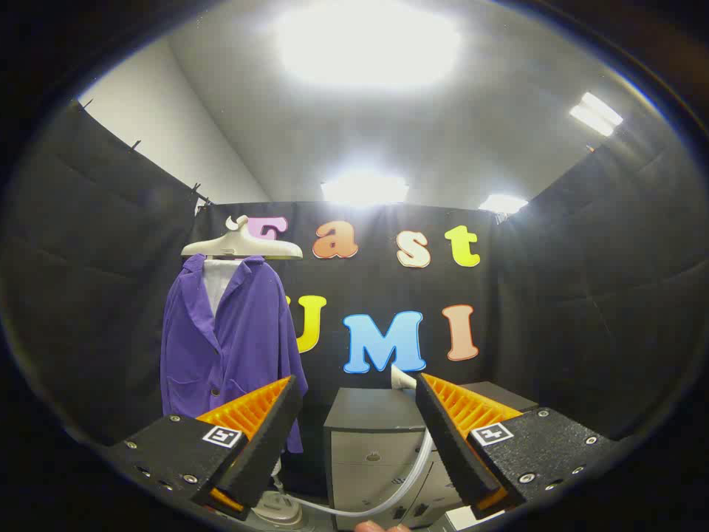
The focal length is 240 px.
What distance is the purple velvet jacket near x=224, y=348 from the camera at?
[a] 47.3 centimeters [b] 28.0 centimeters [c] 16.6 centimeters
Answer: [a]
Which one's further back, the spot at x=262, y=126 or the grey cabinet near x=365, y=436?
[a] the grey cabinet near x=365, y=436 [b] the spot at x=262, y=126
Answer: [b]
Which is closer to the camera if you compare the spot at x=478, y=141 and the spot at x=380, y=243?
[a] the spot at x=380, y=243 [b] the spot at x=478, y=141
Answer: [a]
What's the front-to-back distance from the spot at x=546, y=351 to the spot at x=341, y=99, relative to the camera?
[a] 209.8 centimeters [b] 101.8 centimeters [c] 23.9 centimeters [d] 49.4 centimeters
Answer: [b]
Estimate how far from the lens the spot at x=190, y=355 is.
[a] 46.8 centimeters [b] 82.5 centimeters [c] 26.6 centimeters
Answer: [a]
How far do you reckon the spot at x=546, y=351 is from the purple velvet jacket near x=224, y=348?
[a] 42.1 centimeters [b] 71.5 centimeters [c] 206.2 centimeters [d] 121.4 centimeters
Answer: [d]
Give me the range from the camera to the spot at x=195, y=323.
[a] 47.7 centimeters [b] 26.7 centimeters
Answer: [a]
